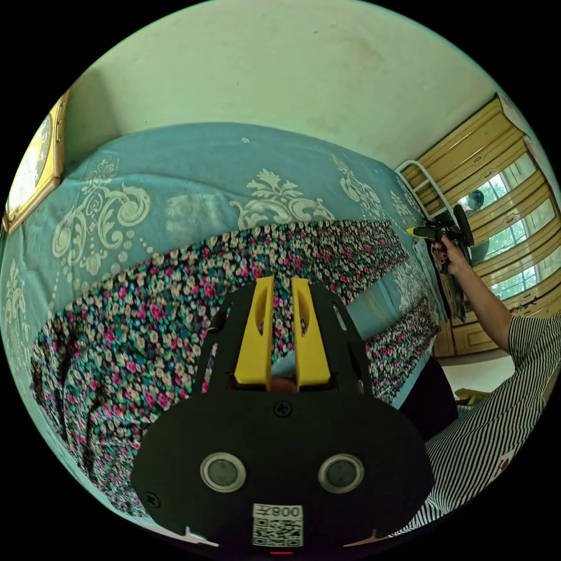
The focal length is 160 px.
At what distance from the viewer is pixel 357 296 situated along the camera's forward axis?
34.3 centimetres

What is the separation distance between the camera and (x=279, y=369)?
0.782 feet

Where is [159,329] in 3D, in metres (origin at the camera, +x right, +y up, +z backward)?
(-0.161, -0.057, -0.174)

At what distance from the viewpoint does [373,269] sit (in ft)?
1.227

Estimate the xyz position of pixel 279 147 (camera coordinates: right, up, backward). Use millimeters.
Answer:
(-13, 422, -397)

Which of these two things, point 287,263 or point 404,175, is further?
point 404,175

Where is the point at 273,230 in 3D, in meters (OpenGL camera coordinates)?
(-0.017, 0.101, -0.291)

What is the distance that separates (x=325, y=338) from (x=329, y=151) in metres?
0.759

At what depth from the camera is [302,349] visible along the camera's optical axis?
0.074m

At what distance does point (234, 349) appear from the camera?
7.3 centimetres

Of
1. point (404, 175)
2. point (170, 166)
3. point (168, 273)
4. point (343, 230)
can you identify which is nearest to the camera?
point (168, 273)

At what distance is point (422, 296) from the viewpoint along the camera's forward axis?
0.504 meters

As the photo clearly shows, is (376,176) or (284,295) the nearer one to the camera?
(284,295)

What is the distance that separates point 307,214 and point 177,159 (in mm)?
328

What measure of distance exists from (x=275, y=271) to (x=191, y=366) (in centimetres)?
19.0

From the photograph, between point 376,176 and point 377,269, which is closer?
point 377,269

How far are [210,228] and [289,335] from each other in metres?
0.215

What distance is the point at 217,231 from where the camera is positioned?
25.3 centimetres

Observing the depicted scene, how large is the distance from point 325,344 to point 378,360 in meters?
0.327

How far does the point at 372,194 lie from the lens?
1.832 feet

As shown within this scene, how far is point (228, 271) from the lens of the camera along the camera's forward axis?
0.237 meters

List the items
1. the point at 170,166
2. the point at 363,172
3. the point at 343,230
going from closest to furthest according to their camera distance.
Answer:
1. the point at 170,166
2. the point at 343,230
3. the point at 363,172

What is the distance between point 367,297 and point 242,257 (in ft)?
0.963
